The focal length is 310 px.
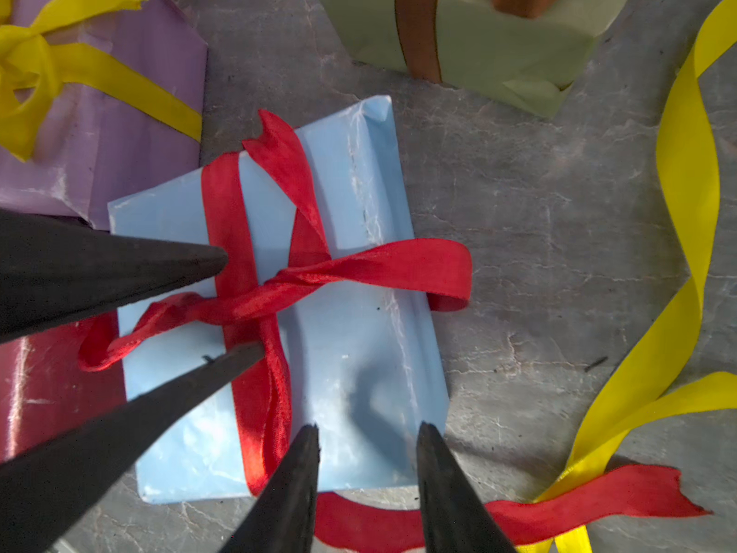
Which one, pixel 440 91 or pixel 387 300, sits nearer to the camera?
pixel 387 300

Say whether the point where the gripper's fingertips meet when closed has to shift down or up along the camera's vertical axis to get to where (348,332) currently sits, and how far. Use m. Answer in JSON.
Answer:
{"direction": "up", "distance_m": 0.030}

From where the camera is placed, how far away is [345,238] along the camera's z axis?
10.9 centimetres

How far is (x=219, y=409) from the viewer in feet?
0.41

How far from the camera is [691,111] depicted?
0.459 ft

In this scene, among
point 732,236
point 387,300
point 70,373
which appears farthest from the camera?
point 70,373

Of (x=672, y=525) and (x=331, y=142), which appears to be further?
(x=672, y=525)

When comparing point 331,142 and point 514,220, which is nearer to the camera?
point 331,142

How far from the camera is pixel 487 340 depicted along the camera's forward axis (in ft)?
0.57

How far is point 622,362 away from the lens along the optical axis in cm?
15.7

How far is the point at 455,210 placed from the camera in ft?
0.59

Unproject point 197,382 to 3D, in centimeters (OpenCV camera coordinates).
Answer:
(-4.6, 2.6, 8.3)

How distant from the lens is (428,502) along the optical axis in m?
0.08

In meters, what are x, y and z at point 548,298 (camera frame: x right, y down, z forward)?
(0.096, 0.011, 0.166)

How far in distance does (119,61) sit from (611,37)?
0.860 ft

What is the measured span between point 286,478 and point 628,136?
0.21 meters

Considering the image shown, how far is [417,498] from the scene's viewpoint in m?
0.18

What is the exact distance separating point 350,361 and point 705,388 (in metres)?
0.16

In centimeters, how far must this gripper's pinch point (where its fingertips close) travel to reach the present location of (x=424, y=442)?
1.9

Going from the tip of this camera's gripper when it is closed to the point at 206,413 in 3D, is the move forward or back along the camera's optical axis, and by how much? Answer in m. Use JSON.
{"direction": "forward", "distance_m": 0.030}

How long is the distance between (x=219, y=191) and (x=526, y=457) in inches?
7.67

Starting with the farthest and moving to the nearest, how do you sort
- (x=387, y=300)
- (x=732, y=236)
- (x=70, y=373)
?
(x=70, y=373) → (x=732, y=236) → (x=387, y=300)

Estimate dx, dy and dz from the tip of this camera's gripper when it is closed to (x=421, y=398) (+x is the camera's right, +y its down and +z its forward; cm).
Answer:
(1.9, -0.9, 1.1)

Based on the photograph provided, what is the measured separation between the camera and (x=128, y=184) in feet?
0.57

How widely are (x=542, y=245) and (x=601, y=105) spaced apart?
7.4cm

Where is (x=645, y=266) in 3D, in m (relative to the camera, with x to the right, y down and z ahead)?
(0.138, -0.005, 0.156)

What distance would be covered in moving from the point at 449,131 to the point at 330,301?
0.416ft
